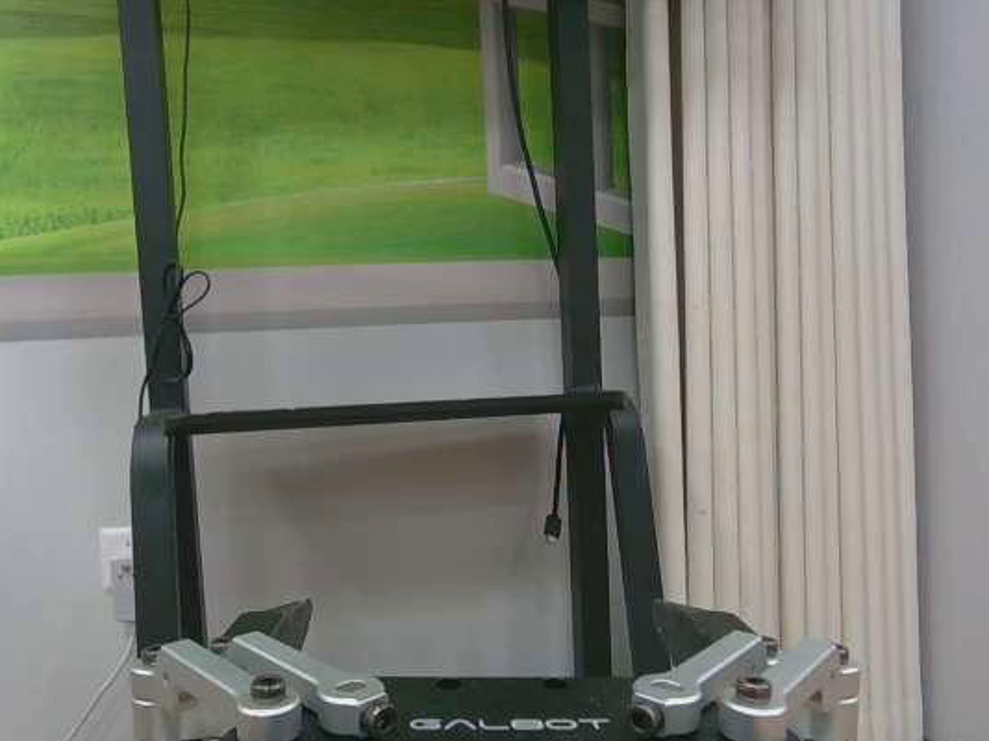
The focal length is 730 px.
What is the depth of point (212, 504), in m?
0.995
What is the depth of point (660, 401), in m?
0.959
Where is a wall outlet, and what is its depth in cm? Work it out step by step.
Position in the image: (113, 536)
Opposite edges: (114, 529), (119, 620)
Apparent size = sqrt((119 - 114)**2 + (620 - 529)**2) = 91 px
Actual size ~ 12.2 cm
Distance from the camera = focal length * actual size / apparent size = 730 * 12.2 / 91 = 97.9 cm
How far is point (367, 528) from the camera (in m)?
1.031
